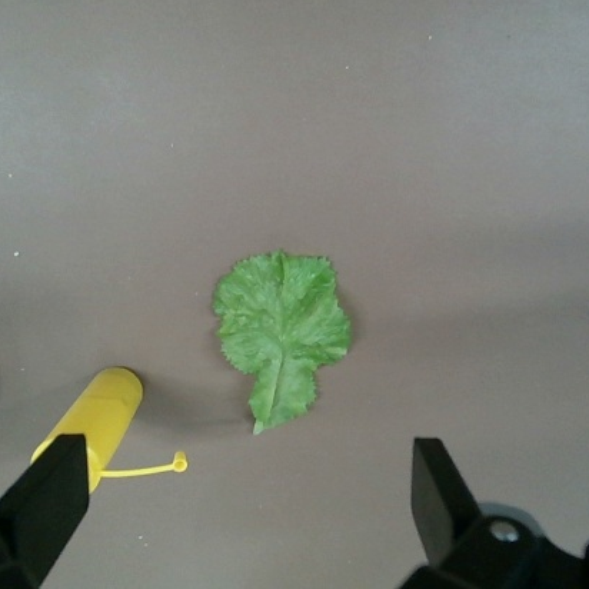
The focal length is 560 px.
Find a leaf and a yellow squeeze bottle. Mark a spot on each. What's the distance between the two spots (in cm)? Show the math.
Leaf: at (283, 323), depth ≈ 49.1 cm
Yellow squeeze bottle: at (103, 411), depth ≈ 42.7 cm
Offset across the image ≈ 15.1 cm
Depth offset = 49.1 − 42.7 = 6.4 cm
Distance = √(offset across the image² + depth offset²) = √(15.1² + 6.4²) = 16.4 cm
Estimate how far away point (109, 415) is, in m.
0.428
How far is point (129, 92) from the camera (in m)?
0.463
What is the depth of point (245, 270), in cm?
48.7
